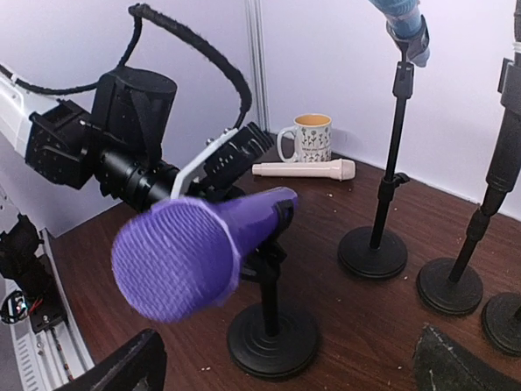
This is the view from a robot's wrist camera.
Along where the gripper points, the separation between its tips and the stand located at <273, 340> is 16.3 centimetres.
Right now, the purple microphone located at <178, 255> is 4.9 centimetres from the gripper tips.
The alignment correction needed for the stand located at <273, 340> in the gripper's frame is 1.5 centimetres to the left and 20.8 centimetres down.
